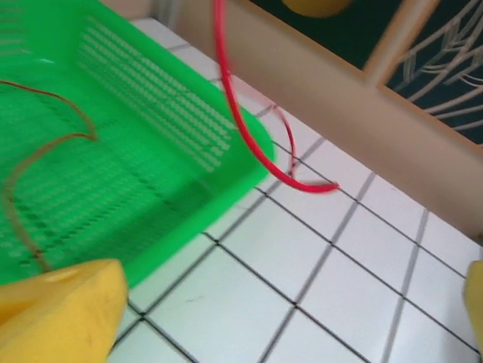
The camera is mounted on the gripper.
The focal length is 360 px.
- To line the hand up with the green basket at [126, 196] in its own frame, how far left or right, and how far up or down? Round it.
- Left by 17 centimeters, down by 14 centimeters.
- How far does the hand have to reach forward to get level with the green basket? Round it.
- Around 23 centimeters.
